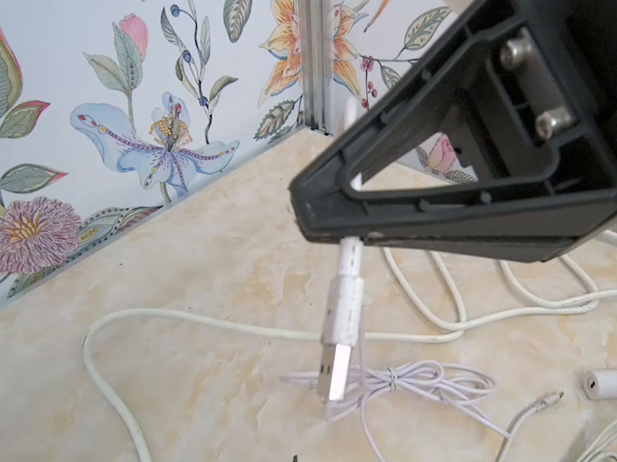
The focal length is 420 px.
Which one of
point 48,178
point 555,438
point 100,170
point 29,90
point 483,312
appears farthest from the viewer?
point 100,170

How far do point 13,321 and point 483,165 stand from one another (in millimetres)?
481

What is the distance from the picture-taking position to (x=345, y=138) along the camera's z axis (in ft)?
0.36

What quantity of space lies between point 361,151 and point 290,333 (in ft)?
1.09

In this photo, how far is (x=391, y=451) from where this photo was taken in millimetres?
324

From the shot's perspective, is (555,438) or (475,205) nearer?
(475,205)

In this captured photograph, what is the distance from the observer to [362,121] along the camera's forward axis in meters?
0.11

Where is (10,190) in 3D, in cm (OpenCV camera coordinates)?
(-28.6, -3.4, 48.2)

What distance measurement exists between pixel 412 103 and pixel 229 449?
0.31 m

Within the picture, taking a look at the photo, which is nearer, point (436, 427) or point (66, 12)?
point (436, 427)

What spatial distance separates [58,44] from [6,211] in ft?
0.53

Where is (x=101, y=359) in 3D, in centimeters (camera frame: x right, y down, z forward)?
(-18.3, 11.2, 41.6)

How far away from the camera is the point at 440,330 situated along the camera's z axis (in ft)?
1.35

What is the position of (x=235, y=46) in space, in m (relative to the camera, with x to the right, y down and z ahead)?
(-0.093, -0.237, 0.644)

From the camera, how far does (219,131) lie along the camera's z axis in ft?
2.20

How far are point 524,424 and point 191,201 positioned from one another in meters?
0.47

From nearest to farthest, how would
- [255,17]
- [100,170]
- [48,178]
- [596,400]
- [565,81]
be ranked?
[565,81] < [596,400] < [48,178] < [100,170] < [255,17]

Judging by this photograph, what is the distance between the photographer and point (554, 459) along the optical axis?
0.997 feet

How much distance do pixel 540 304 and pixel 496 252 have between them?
0.37m

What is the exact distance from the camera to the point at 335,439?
13.25 inches

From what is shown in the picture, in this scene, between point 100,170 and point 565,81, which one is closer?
point 565,81

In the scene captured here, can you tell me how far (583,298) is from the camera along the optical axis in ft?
1.36

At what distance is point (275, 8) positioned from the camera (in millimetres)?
681
